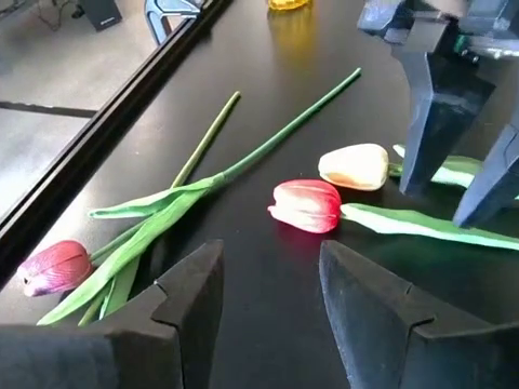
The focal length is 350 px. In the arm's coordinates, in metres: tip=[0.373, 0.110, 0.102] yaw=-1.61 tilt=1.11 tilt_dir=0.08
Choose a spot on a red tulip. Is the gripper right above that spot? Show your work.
Red tulip: at (305, 209)
Spot straight below the gripper: (312, 364)
Error right in the image ≈ 0.009 m
Error up in the image ≈ 0.082 m
Image right, in the arm's axes = (cos(yaw), sin(yaw)) = (cos(-1.61), sin(-1.61)) = (-0.039, -0.999)
Image up, in the arm's axes = (-sin(yaw), cos(yaw)) = (0.999, -0.039)
Move = error right × image right + error up × image up = 0.009 × (-0.039, -0.999) + 0.082 × (0.999, -0.039) = (0.082, -0.012) m
Goal = tip + move = (0.373, 0.110) + (0.082, -0.012) = (0.455, 0.098) m
Distance to move = √(0.082² + (-0.012)²) = 0.083 m
Lined up (within 0.02 m)? 0.083 ≥ 0.02, so no
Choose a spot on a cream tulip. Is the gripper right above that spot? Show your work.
Cream tulip: at (354, 166)
Spot straight below the gripper: (312, 364)
Error right in the image ≈ 0.045 m
Error up in the image ≈ 0.111 m
Image right, in the arm's axes = (cos(yaw), sin(yaw)) = (cos(-1.61), sin(-1.61)) = (-0.039, -0.999)
Image up, in the arm's axes = (-sin(yaw), cos(yaw)) = (0.999, -0.039)
Move = error right × image right + error up × image up = 0.045 × (-0.039, -0.999) + 0.111 × (0.999, -0.039) = (0.109, -0.049) m
Goal = tip + move = (0.373, 0.110) + (0.109, -0.049) = (0.482, 0.061) m
Distance to move = √(0.109² + (-0.049)²) = 0.120 m
Lined up (within 0.02 m)? 0.120 ≥ 0.02, so no
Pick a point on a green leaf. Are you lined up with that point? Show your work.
Green leaf: at (163, 219)
Spot straight below the gripper: (312, 364)
Error right in the image ≈ -0.091 m
Error up in the image ≈ 0.098 m
Image right, in the arm's axes = (cos(yaw), sin(yaw)) = (cos(-1.61), sin(-1.61)) = (-0.039, -0.999)
Image up, in the arm's axes = (-sin(yaw), cos(yaw)) = (0.999, -0.039)
Move = error right × image right + error up × image up = -0.091 × (-0.039, -0.999) + 0.098 × (0.999, -0.039) = (0.101, 0.087) m
Goal = tip + move = (0.373, 0.110) + (0.101, 0.087) = (0.474, 0.197) m
Distance to move = √(0.101² + 0.087²) = 0.133 m
Lined up (within 0.02 m)? 0.133 ≥ 0.02, so no
